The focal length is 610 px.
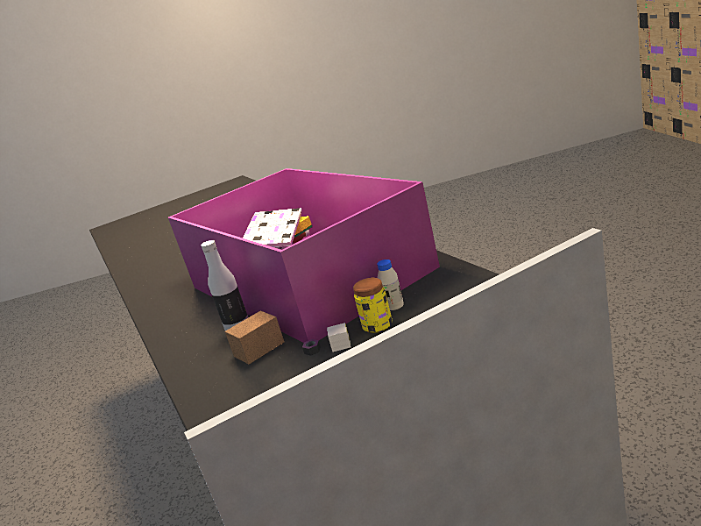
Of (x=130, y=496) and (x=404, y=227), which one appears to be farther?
(x=130, y=496)

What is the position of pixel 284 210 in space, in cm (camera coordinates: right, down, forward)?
(-19.3, -15.2, 177.3)

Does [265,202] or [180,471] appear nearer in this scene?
[265,202]

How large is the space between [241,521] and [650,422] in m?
1.713

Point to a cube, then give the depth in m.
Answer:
[338,337], 1.227 m

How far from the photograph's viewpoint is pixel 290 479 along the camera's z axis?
88.8cm

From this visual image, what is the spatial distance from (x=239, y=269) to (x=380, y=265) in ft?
1.113

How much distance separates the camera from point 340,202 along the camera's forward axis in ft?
5.563

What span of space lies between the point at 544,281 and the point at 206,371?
2.346 feet

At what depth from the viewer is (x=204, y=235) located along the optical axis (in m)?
1.500

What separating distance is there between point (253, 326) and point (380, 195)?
486mm

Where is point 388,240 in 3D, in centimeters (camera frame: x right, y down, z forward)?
(8.6, -5.0, 136.9)

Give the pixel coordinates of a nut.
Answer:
[311,347]

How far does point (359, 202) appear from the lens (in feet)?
5.326

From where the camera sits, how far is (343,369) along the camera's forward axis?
88.4 centimetres

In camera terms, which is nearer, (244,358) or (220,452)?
(220,452)

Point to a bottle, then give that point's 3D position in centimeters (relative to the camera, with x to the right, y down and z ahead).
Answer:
[390, 284], at (8.6, 4.6, 131.6)

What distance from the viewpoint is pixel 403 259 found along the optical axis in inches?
55.38

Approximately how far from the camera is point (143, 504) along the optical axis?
232.8cm

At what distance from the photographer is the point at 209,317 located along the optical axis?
1.537 meters
